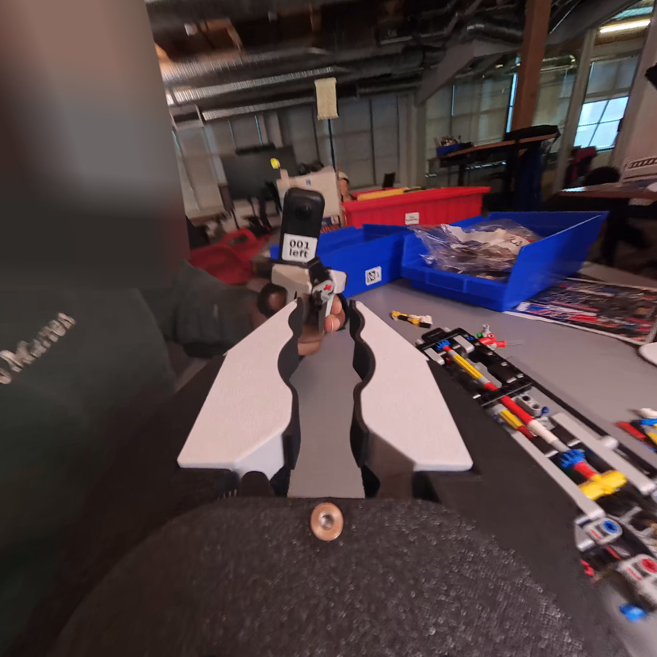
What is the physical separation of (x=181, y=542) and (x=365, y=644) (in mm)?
32

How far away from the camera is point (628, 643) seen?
0.131 m

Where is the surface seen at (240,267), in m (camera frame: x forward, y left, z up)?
(0.922, 0.295, 0.205)

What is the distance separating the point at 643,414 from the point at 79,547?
1.187 feet

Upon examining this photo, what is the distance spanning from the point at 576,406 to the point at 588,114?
6.481 metres

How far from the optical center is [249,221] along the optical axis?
467.6cm

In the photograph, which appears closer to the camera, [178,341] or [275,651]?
[275,651]

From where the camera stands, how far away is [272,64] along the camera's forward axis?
4.405 m

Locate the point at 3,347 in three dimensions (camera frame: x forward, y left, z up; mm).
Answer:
(188, 221, -13)

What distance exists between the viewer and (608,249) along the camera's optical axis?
6.062 feet

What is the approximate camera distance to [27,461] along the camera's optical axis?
0.185 meters

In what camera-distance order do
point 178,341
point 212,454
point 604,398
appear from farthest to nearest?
1. point 178,341
2. point 604,398
3. point 212,454

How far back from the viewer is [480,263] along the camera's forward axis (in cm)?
44.4

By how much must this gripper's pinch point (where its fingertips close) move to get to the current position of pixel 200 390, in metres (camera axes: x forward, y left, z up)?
(-0.072, 0.038, -0.033)

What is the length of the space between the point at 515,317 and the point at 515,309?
24mm

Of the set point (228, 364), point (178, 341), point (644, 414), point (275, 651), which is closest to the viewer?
point (275, 651)

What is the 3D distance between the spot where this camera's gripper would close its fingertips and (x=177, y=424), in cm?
9.8

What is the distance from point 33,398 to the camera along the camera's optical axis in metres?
0.196

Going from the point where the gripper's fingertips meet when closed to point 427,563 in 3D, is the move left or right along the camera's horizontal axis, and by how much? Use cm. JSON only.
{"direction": "right", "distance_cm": 1.6}

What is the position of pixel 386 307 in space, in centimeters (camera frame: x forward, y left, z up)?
(50.2, -10.6, 3.9)

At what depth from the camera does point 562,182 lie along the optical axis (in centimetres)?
452.8

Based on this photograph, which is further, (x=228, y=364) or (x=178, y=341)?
(x=178, y=341)

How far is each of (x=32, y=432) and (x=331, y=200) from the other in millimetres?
1221

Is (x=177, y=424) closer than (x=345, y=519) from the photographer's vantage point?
No

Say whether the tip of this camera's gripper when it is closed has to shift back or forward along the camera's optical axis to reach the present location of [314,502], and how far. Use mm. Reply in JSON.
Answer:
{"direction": "back", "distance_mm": 101}

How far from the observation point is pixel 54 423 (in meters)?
0.205

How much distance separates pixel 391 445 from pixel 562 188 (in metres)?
6.402
